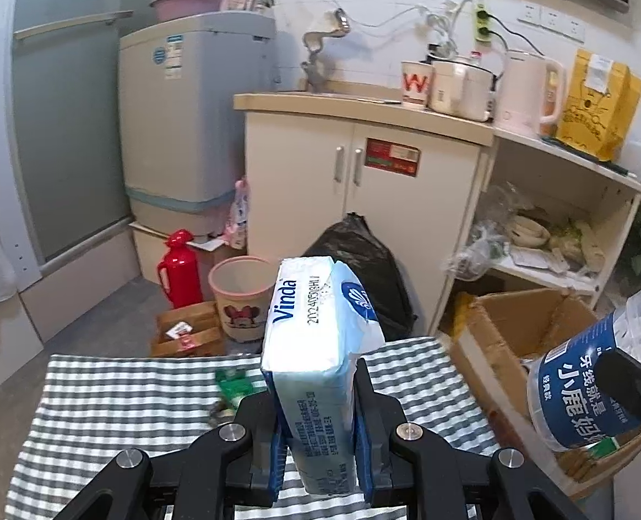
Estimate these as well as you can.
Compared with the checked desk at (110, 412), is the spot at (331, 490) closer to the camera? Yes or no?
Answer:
Yes.
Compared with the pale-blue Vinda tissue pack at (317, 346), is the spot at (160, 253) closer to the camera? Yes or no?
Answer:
No.
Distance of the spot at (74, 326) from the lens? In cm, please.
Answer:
110.3 cm.
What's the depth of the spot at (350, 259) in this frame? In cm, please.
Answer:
89.5 cm.
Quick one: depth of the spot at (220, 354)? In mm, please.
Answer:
872 mm.
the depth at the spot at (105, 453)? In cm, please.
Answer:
27.4 cm.
